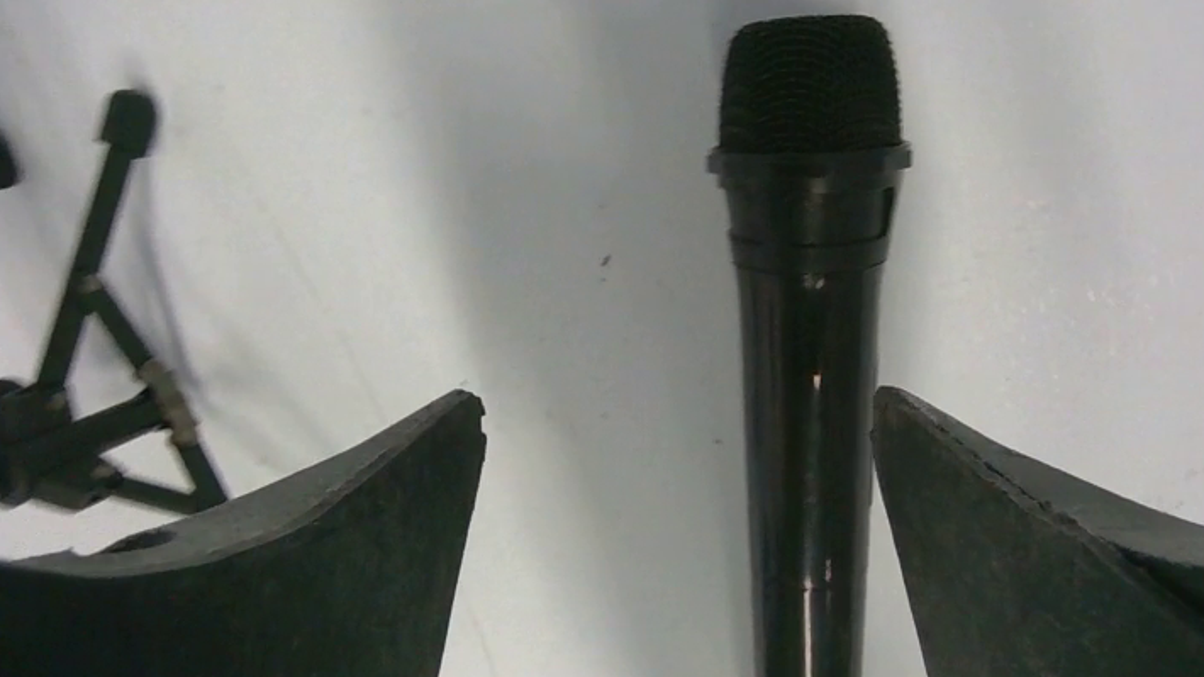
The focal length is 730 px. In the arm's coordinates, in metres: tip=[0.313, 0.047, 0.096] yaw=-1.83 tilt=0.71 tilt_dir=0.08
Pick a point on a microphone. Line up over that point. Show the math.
Microphone: pixel (809, 158)
Going straight down, the gripper lands at: (732, 338)
Gap right in the picture ≈ 0.021 m
Gap up in the picture ≈ 0.048 m
Picture right, in the arm's axes = (cos(yaw), sin(yaw)) = (cos(-1.83), sin(-1.83)) = (-0.256, -0.967)
Picture up, in the arm's axes = (-sin(yaw), cos(yaw)) = (0.967, -0.256)
Move = gap right × picture right + gap up × picture up = 0.021 × (-0.256, -0.967) + 0.048 × (0.967, -0.256) = (0.041, -0.033) m
Target = tip + move = (0.313, 0.047) + (0.041, -0.033) = (0.354, 0.014) m
Distance to move = √(0.041² + (-0.033)²) = 0.053 m
Lined up already (within 0.02 m)? 0.053 ≥ 0.02, so no
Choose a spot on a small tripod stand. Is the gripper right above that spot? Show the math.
Small tripod stand: pixel (36, 455)
Going straight down, the gripper lands at: (732, 338)
Gap right in the picture ≈ -0.212 m
Gap up in the picture ≈ -0.041 m
Picture right, in the arm's axes = (cos(yaw), sin(yaw)) = (cos(-1.83), sin(-1.83)) = (-0.256, -0.967)
Picture up, in the arm's axes = (-sin(yaw), cos(yaw)) = (0.967, -0.256)
Move = gap right × picture right + gap up × picture up = -0.212 × (-0.256, -0.967) + (-0.041) × (0.967, -0.256) = (0.015, 0.215) m
Target = tip + move = (0.313, 0.047) + (0.015, 0.215) = (0.328, 0.262) m
Distance to move = √(0.015² + 0.215²) = 0.216 m
Lined up (within 0.02 m)? 0.216 ≥ 0.02, so no
